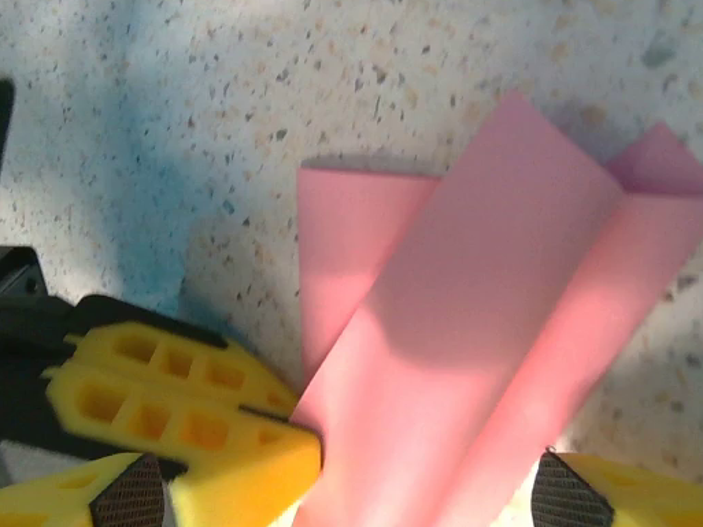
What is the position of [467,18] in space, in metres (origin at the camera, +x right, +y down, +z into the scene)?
(0.020, -0.043, 0.094)

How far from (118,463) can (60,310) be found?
6.3cm

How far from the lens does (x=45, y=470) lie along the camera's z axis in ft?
0.326

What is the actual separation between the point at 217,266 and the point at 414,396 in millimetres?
74

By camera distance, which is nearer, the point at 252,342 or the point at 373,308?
the point at 373,308

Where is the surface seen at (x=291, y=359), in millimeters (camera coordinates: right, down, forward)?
(-16, 26, 142)

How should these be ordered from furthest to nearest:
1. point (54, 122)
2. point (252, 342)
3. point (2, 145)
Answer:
point (54, 122)
point (252, 342)
point (2, 145)

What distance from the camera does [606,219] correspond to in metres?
0.082

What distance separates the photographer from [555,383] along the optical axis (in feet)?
0.309

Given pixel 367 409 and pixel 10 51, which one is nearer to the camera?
pixel 367 409

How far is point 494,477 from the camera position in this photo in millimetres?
105

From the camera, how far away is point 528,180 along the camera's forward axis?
0.286 feet

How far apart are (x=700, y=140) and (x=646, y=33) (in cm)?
1.7

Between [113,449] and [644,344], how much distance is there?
0.099 metres

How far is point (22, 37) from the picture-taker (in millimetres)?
201

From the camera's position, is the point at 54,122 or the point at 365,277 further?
the point at 54,122

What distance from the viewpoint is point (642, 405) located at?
89mm

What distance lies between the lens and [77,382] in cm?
11.3

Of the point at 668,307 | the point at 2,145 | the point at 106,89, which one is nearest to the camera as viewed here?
the point at 668,307

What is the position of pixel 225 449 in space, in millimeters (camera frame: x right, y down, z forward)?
(-27, 40, 114)

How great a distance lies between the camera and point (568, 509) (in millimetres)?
80

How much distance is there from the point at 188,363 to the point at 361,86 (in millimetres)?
80

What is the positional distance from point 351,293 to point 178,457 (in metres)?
0.051
